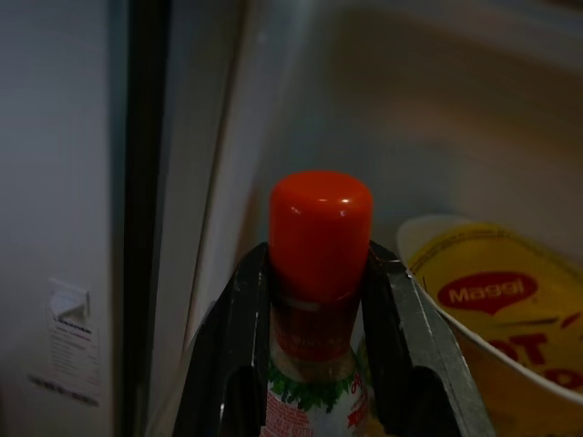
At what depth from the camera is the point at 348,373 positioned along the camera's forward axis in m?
0.099

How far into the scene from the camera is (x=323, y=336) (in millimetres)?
91

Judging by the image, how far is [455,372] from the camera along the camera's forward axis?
0.204ft

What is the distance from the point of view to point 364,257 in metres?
0.087

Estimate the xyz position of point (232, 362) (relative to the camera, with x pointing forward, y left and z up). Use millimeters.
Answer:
(64, 11, -25)

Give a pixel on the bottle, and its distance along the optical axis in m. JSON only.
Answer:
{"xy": [319, 272], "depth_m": 0.082}

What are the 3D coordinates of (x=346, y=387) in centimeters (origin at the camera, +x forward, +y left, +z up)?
(9.8, -1.4, -4.5)

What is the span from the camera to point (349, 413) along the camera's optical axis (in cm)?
10.0

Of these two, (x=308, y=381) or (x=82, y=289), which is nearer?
(x=308, y=381)

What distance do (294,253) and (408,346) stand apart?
30 millimetres

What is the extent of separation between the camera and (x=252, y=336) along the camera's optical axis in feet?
0.223

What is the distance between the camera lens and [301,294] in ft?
0.280

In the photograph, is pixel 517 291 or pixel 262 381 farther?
pixel 517 291

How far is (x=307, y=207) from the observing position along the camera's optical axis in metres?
0.078

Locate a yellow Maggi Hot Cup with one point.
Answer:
[496, 299]

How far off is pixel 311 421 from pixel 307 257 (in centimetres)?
4.9

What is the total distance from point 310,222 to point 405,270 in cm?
2.5

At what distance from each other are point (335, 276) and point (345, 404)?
0.040m

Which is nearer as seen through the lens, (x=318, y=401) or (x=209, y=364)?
(x=209, y=364)
